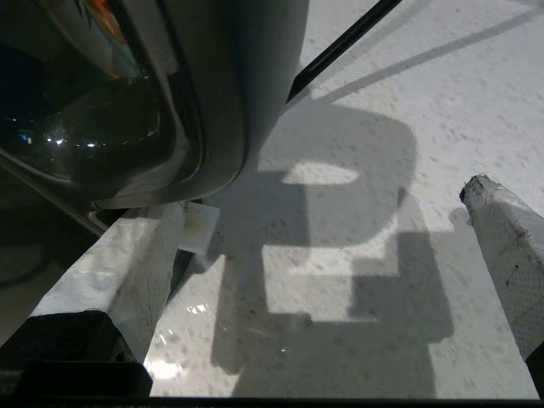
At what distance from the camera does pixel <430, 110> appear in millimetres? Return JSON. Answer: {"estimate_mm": 208}
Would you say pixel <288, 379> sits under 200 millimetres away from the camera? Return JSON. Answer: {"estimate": true}
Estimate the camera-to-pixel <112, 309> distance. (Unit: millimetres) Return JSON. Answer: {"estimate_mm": 80}
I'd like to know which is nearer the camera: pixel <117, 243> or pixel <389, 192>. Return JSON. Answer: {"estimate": "pixel <117, 243>"}
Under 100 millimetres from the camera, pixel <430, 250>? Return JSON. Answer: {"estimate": false}
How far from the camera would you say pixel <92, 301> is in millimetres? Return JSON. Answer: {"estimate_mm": 81}
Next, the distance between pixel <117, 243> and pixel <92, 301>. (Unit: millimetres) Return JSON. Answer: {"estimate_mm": 19}
